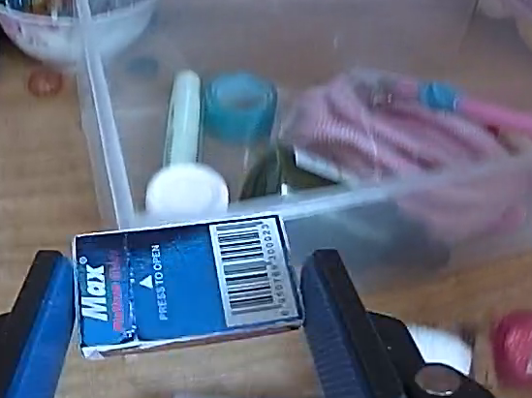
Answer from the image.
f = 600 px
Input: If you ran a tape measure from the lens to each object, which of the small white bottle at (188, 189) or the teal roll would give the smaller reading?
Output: the small white bottle
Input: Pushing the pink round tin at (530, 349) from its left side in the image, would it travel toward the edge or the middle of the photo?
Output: the edge
